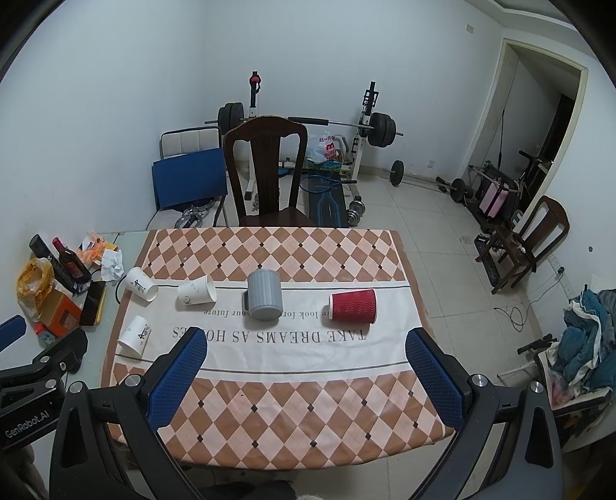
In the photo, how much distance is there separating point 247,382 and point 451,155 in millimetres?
3073

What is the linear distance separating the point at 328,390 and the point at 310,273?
0.324 m

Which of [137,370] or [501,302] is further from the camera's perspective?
[501,302]

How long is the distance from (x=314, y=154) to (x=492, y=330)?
81.37 inches

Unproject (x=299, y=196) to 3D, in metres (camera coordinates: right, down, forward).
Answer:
(-0.055, -0.543, 1.946)

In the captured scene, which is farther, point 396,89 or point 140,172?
point 396,89

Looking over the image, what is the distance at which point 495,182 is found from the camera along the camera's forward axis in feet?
6.081

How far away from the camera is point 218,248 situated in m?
0.701

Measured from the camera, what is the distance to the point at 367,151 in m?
2.326

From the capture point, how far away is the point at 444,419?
0.069 meters

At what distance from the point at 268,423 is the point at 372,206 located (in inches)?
80.02

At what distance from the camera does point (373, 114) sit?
1.745 metres

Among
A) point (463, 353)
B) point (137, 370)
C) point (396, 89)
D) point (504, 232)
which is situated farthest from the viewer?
point (396, 89)

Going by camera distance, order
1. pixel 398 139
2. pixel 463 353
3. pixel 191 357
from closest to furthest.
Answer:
pixel 191 357
pixel 463 353
pixel 398 139

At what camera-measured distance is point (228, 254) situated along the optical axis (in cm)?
69.1

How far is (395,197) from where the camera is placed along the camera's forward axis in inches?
90.22

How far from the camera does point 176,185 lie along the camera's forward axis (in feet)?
3.950

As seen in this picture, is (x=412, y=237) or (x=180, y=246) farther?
(x=412, y=237)

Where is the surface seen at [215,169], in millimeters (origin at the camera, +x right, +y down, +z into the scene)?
(-530, -537, 1250)

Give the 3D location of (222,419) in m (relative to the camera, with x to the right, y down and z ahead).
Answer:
(-0.178, 0.338, 0.402)

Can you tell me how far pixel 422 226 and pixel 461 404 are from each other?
88.49 inches

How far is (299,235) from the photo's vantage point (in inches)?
30.15

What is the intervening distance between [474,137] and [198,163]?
2938 mm
